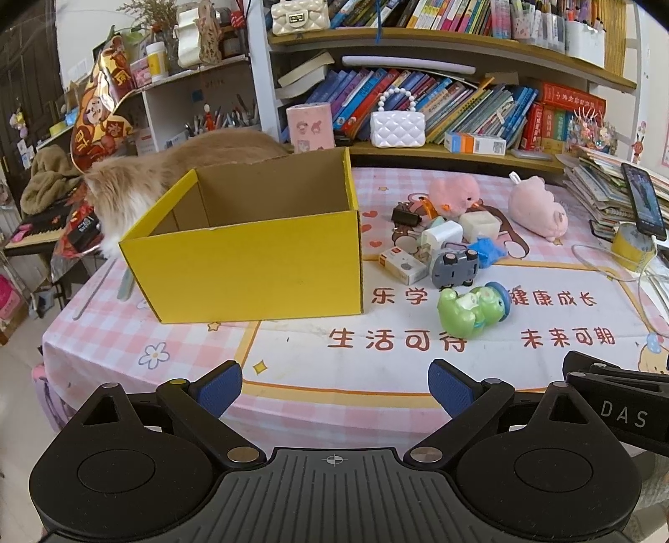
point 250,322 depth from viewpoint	32 centimetres
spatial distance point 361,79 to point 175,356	69 centimetres
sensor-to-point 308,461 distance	6 centimetres
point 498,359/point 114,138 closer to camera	point 498,359
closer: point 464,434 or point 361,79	point 464,434
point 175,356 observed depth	29 centimetres
